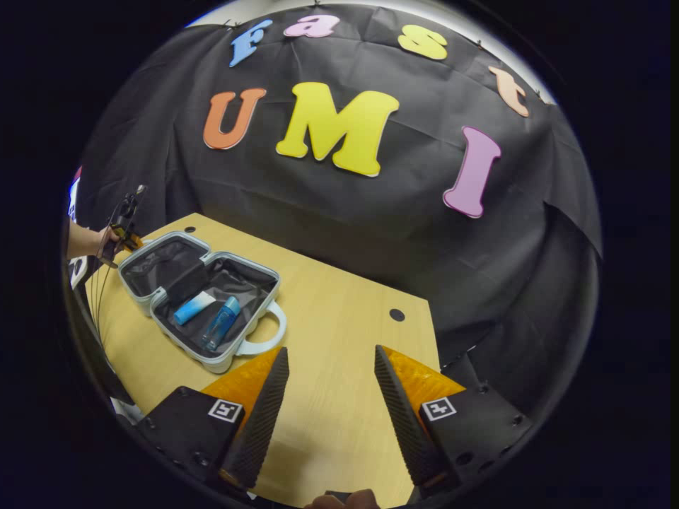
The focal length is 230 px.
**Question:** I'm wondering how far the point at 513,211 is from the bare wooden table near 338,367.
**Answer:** 28.1 inches

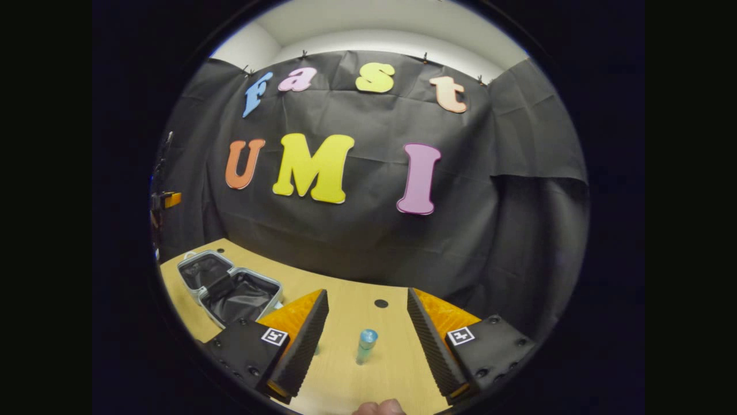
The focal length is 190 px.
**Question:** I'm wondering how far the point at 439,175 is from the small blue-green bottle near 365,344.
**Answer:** 26.6 inches

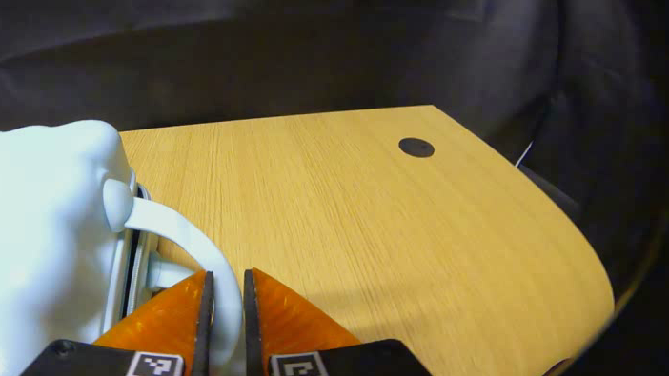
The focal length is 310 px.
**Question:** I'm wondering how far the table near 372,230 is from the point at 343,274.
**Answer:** 2.5 inches

